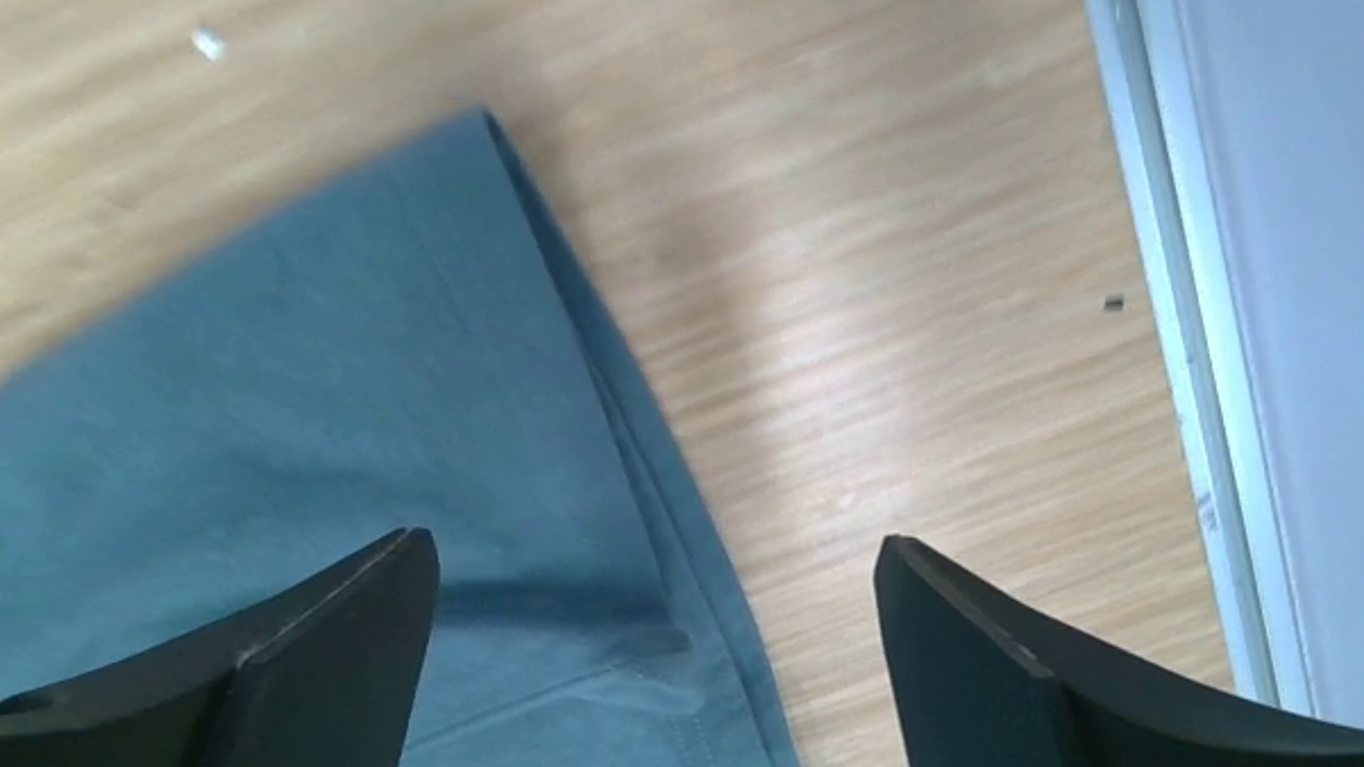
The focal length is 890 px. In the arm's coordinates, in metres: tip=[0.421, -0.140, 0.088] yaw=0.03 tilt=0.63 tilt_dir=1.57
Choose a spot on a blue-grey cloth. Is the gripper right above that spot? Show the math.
Blue-grey cloth: pixel (393, 355)
Where the gripper would land: (648, 447)
Error right in the image: about -0.060 m
Error up in the image: about 0.023 m
Image right, in the arm's axes = (cos(yaw), sin(yaw)) = (cos(0.03), sin(0.03)) = (1.000, 0.030)
Image up, in the arm's axes = (-sin(yaw), cos(yaw)) = (-0.030, 1.000)
Move = error right * image right + error up * image up = -0.060 * (1.000, 0.030) + 0.023 * (-0.030, 1.000) = (-0.061, 0.021) m
Goal = tip + move = (0.421, -0.140) + (-0.061, 0.021) = (0.360, -0.119) m
Length of the move = sqrt((-0.061)^2 + 0.021^2) = 0.065 m
Lined up (within 0.02 m)? 0.065 >= 0.02, so no
